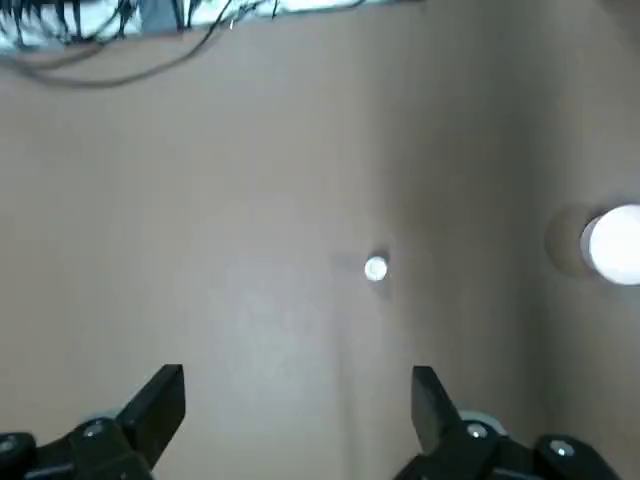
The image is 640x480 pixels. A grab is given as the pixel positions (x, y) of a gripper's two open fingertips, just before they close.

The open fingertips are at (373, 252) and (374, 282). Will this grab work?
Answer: Yes

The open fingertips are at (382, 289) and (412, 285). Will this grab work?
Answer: No

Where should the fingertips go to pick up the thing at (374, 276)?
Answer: [[363, 279], [386, 254]]

